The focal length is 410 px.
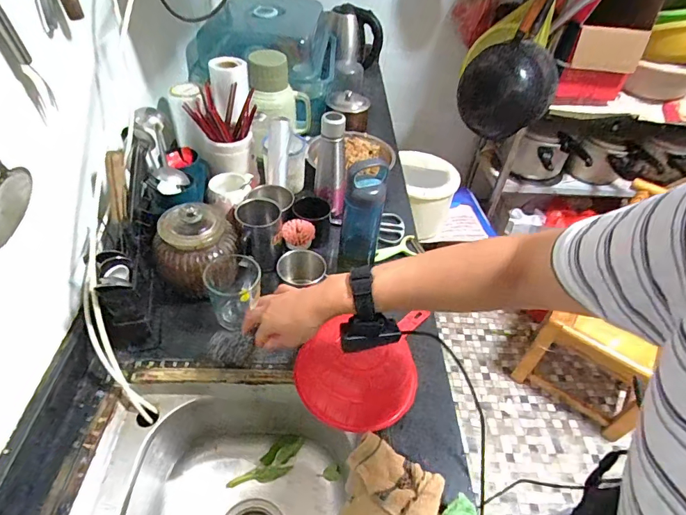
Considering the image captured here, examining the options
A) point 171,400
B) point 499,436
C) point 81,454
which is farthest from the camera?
point 499,436

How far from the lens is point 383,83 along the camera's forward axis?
5.423 ft

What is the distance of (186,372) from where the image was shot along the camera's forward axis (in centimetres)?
64.1

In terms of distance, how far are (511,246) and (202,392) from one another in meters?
0.502

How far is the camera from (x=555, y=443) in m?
1.388

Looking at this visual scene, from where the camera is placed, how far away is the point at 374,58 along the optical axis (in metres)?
1.536

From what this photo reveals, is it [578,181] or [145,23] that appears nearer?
[145,23]

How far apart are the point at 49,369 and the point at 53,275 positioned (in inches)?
5.21

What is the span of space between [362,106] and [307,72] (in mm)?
225

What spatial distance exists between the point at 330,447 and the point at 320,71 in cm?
104.7

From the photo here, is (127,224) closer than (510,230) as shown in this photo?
Yes

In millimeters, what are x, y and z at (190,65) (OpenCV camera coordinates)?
(-414, -520, 1117)

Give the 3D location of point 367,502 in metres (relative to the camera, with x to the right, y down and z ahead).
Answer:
(0.031, 0.310, 0.521)

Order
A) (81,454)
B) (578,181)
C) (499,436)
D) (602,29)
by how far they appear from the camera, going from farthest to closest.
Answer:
(578,181)
(499,436)
(602,29)
(81,454)

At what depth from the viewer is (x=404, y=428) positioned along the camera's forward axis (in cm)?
60.4

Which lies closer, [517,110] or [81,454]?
[81,454]

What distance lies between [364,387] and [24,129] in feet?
1.857

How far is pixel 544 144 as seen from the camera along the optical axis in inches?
59.92

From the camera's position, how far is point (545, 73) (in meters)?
1.267

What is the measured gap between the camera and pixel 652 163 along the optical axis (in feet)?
5.045

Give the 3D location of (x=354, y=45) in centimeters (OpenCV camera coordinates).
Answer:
(4.0, -74.2, 144.3)

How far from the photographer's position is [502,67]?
126.1 centimetres

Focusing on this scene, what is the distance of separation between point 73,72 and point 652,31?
148.3 centimetres
